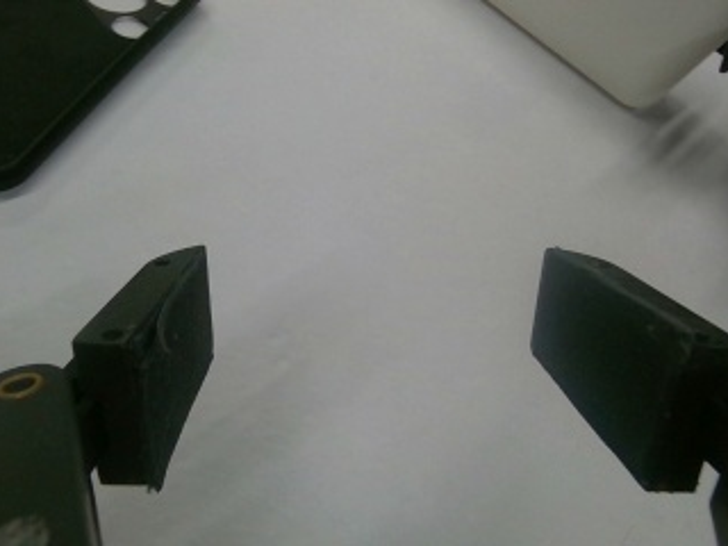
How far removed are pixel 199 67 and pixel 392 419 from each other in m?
0.18

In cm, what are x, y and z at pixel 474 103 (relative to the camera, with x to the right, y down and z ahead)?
(6.4, -10.0, 29.7)

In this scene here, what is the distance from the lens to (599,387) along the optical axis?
8.8cm

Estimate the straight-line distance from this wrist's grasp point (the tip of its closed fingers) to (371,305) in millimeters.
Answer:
78

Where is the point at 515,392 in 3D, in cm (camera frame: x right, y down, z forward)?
(5.7, 4.5, 19.2)

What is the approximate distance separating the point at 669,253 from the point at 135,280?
0.942 ft

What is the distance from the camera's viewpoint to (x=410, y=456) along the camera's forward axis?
162 millimetres

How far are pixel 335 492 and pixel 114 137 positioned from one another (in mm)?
154

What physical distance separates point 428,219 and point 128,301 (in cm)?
16.8

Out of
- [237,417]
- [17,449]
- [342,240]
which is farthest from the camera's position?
[342,240]

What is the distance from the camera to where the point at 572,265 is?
0.10 meters

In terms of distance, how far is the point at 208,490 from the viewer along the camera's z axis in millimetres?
133

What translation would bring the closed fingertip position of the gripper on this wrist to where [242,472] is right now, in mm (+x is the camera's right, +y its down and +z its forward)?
(-35, 55, 27)

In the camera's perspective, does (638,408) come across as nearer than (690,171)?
Yes

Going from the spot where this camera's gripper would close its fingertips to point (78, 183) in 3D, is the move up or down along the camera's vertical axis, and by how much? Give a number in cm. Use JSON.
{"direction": "up", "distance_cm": 3.5}

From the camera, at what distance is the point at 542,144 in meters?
0.30

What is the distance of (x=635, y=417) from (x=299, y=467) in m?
0.10

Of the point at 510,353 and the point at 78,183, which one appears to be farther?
the point at 510,353

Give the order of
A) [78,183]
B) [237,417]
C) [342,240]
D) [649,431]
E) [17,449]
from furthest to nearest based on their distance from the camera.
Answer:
[342,240]
[78,183]
[237,417]
[649,431]
[17,449]

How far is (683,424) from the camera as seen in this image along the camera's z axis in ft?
0.24

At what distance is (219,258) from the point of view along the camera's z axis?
0.17 m

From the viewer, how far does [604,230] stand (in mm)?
272

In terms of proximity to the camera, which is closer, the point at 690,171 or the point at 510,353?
the point at 510,353

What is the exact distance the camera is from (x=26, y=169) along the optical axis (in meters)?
0.16

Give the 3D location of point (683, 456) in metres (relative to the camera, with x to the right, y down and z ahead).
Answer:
(0.046, 0.027, 0.076)

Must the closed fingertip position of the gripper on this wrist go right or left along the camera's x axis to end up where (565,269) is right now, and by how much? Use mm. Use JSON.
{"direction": "right", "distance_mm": 38}

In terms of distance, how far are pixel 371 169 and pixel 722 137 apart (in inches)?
12.34
